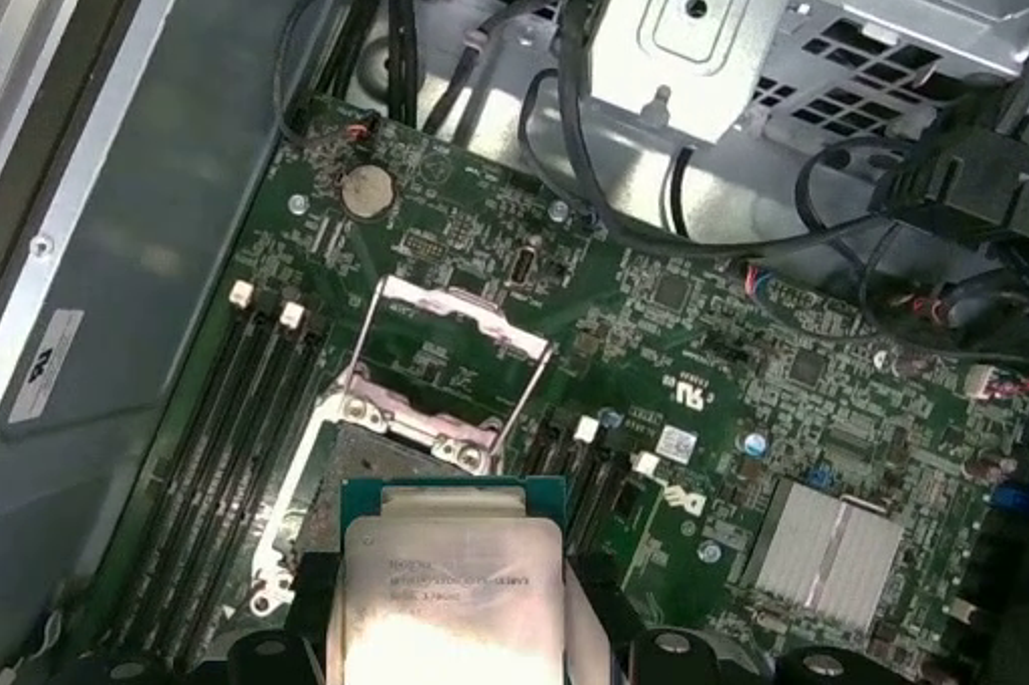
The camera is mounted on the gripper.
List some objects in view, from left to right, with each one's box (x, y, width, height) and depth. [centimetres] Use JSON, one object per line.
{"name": "green motherboard", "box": [83, 101, 944, 576], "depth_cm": 30.3}
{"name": "black memory slot", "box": [111, 312, 149, 333], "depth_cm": 30.5}
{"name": "black memory slot", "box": [119, 312, 155, 333], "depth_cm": 30.6}
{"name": "black memory slot", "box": [143, 328, 147, 323], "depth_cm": 30.6}
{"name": "black memory slot", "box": [179, 334, 143, 319], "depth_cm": 30.3}
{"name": "gray rounded metal part", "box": [340, 163, 55, 57], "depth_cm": 30.5}
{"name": "black cable", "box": [516, 68, 70, 146], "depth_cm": 31.5}
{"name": "black memory slot", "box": [520, 421, 40, 56], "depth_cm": 29.5}
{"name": "black memory slot", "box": [564, 441, 36, 105], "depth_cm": 29.6}
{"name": "black memory slot", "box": [572, 453, 58, 99], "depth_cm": 29.3}
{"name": "black cable", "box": [667, 145, 28, 95], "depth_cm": 31.1}
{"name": "black cable", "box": [793, 137, 117, 149], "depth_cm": 29.4}

